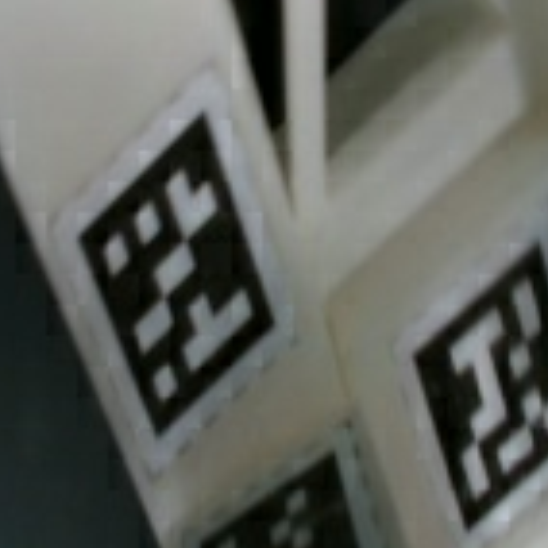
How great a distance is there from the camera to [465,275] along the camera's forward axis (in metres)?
0.087

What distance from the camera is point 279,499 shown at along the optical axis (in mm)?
83

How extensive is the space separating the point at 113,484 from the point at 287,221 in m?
0.134

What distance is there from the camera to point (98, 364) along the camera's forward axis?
0.085m

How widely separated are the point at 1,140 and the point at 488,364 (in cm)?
7.0

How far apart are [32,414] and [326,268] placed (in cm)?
13.4

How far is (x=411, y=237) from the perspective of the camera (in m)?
0.093

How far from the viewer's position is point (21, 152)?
7.8 centimetres

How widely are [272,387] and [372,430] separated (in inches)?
0.62

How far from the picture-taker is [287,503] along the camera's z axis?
0.082m

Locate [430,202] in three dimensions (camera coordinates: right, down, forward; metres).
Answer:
(0.024, -0.006, 0.093)

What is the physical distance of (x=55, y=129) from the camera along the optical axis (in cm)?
7.8

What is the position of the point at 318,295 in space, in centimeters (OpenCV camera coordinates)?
(0.7, 0.2, 9.2)

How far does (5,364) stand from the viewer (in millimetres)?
191

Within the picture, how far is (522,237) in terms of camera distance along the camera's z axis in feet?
0.285

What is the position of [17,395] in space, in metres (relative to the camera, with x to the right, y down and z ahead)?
(-0.082, 0.022, 0.193)

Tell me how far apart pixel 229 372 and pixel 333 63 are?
0.308 feet

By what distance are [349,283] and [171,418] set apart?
0.097 feet
